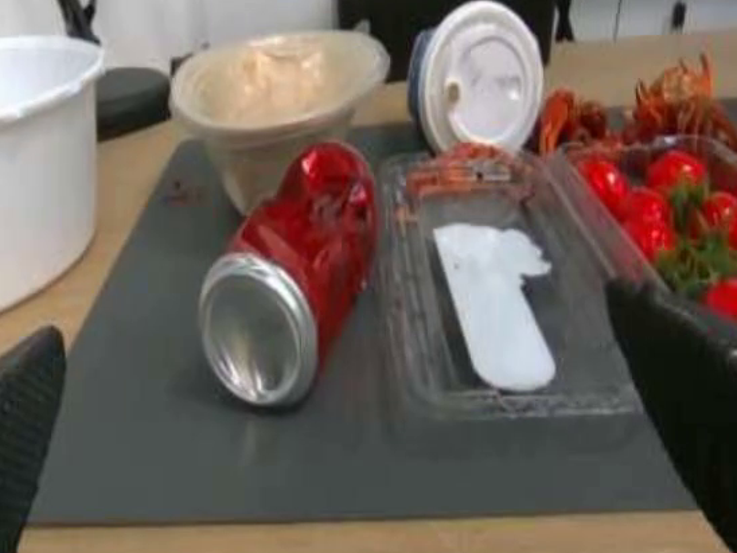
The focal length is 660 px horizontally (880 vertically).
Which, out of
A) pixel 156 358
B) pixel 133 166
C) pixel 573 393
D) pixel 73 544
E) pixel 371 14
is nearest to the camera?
pixel 73 544

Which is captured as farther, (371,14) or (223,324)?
(371,14)

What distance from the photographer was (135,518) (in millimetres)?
237

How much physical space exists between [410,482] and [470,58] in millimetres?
274

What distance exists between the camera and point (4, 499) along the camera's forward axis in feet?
0.298

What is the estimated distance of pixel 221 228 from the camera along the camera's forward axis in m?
0.434

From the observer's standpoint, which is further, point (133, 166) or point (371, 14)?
point (371, 14)

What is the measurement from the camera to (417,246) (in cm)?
37.4

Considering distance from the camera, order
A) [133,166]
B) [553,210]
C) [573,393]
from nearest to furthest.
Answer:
[573,393] < [553,210] < [133,166]

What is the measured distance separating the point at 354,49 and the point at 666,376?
0.431 meters

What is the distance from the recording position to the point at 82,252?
41.3 cm

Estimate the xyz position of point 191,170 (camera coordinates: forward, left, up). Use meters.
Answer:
(0.526, 0.145, 0.065)

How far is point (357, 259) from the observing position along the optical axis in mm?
336

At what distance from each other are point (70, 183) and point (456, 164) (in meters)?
0.240

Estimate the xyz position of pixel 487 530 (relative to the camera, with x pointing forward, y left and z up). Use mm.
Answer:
(237, -40, -66)

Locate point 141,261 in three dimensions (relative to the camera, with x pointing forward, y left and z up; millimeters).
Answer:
(403, 144, 7)

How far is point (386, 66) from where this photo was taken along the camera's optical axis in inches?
17.53

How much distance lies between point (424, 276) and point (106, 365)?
6.48 inches

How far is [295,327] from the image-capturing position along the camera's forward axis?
0.266 metres

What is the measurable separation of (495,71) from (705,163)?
13.3cm

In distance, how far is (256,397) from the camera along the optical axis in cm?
28.1

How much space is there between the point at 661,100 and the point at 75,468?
1.463 feet

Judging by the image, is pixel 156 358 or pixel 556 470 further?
pixel 156 358
